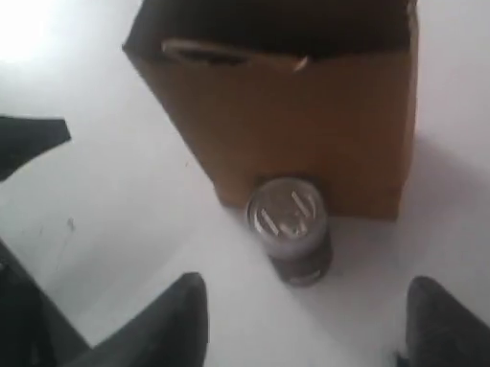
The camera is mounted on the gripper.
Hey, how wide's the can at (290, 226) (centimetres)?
6.3 centimetres
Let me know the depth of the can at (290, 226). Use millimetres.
411 millimetres
